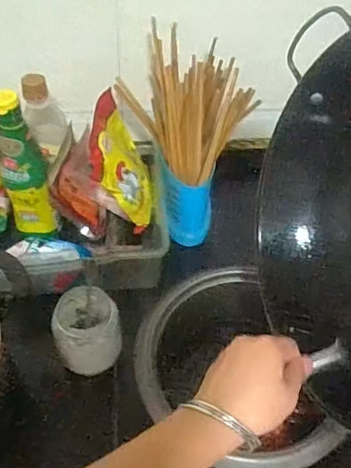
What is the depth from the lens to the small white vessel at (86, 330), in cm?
66.3
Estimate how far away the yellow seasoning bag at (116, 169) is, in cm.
81.3
